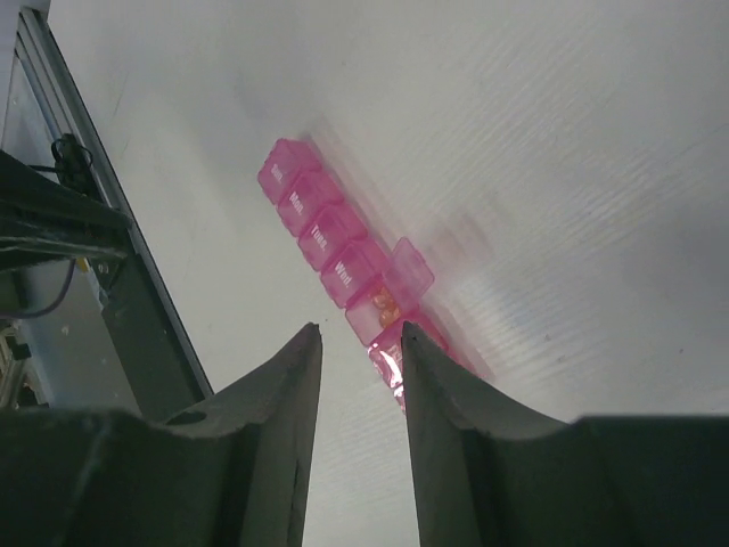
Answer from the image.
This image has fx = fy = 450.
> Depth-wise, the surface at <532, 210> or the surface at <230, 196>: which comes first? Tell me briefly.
The surface at <532, 210>, by the look of it.
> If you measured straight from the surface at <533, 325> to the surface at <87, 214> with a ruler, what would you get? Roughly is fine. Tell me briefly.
roughly 236 millimetres
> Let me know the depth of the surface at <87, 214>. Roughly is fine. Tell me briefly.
Around 227 millimetres.
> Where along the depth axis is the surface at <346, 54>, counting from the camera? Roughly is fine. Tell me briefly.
About 273 millimetres from the camera.
